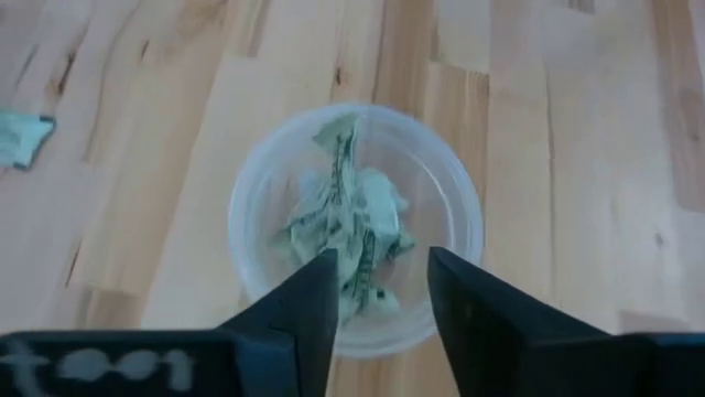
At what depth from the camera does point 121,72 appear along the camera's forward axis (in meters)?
0.21

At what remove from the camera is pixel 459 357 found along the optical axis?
83 millimetres

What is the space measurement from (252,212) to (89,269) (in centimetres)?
9.9

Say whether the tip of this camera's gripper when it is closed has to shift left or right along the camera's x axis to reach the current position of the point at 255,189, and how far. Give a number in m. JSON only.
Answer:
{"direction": "left", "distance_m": 0.051}

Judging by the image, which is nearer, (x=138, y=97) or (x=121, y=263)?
(x=121, y=263)

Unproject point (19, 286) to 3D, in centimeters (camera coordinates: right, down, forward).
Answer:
(-16.0, 4.0, 16.8)

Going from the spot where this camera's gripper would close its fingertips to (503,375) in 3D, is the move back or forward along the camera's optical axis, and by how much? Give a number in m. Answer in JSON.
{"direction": "back", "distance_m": 0.046}

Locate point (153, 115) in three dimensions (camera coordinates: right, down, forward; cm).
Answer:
(-11.5, -5.0, 20.3)

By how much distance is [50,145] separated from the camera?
0.19 m

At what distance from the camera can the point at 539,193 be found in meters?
0.23

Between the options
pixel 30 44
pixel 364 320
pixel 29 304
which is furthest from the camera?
pixel 30 44

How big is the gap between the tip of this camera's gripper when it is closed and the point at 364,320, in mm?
46

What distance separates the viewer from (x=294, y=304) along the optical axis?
0.07 metres

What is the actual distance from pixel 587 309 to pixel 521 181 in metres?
0.09

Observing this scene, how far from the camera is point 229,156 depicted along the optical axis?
203 millimetres

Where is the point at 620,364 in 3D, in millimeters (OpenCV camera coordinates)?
(30, 18, 39)

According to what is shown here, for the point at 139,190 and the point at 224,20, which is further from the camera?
the point at 224,20

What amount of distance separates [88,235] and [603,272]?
29.1 centimetres

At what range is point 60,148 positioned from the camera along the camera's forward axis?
0.19m

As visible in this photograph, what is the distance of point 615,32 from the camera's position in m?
0.28

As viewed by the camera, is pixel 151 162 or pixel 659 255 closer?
pixel 151 162

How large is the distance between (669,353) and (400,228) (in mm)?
160

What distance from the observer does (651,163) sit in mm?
247

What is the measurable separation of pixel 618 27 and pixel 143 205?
0.36 meters

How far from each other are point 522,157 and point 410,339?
0.503 ft

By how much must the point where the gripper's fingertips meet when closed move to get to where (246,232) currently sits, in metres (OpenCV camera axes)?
(-0.053, -0.007, 0.030)

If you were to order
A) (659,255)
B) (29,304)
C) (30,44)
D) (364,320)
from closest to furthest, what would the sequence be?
1. (364,320)
2. (29,304)
3. (30,44)
4. (659,255)
